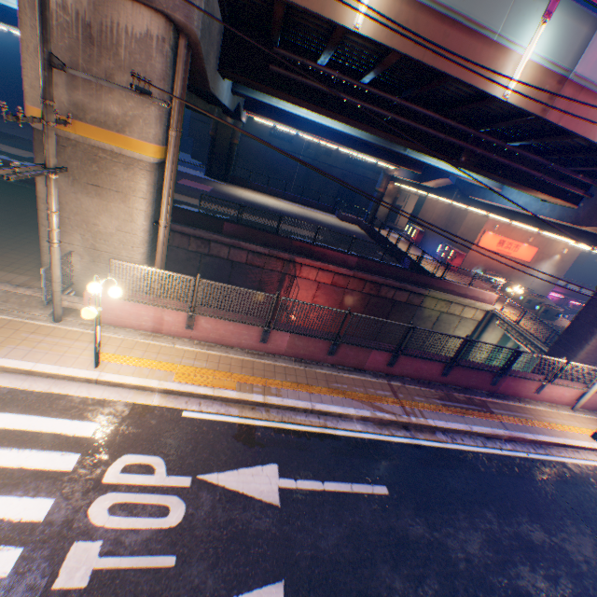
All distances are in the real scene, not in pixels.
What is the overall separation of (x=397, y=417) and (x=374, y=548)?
12.5 ft

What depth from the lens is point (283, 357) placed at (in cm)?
998

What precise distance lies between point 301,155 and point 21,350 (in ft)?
153

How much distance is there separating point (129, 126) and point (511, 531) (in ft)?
45.8

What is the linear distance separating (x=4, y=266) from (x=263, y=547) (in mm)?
11182

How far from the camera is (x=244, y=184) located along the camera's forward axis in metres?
37.9

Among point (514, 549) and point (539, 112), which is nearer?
point (514, 549)

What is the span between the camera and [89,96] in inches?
294

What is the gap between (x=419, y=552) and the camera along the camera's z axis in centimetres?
611

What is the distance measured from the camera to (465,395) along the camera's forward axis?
11398mm

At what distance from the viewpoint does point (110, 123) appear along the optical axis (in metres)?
7.78

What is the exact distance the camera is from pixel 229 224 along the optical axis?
60.5ft

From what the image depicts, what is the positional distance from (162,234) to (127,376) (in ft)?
15.1

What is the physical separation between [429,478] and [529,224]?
1811 cm

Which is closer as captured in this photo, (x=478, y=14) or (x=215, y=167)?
(x=478, y=14)

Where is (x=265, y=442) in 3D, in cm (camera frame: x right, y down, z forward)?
(-81, 351, 727)

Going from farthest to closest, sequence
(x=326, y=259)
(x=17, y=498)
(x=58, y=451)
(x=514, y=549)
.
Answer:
1. (x=326, y=259)
2. (x=514, y=549)
3. (x=58, y=451)
4. (x=17, y=498)

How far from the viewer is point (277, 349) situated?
996 cm

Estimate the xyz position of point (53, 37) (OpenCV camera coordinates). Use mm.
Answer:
(-5662, -6029, 6902)

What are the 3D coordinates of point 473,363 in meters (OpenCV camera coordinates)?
(6.87, 2.55, 11.72)

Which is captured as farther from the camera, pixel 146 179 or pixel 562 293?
pixel 562 293

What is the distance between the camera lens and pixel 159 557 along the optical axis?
191 inches

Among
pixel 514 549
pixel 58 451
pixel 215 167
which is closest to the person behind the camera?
pixel 58 451
